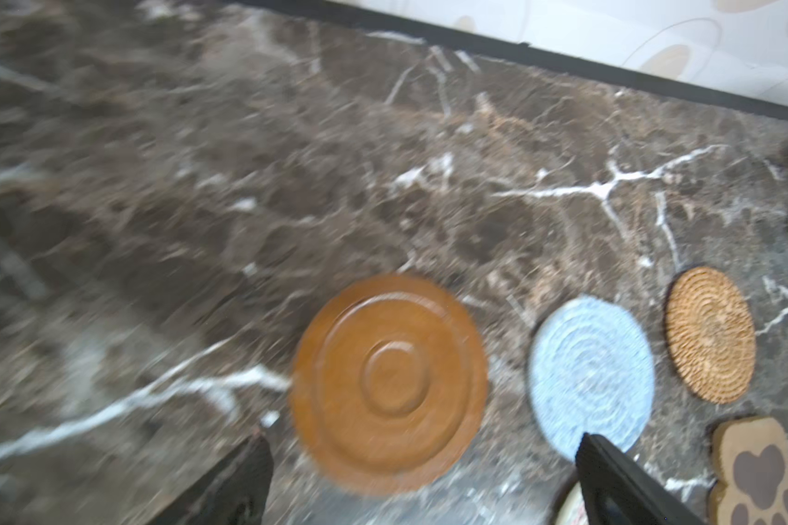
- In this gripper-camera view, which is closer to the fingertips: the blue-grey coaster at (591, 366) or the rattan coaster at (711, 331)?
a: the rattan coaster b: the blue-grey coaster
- b
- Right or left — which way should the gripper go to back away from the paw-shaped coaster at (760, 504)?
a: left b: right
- a
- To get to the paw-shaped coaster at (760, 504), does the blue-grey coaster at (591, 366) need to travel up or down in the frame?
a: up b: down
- b
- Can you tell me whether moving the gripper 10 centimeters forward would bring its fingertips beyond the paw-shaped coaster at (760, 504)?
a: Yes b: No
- a
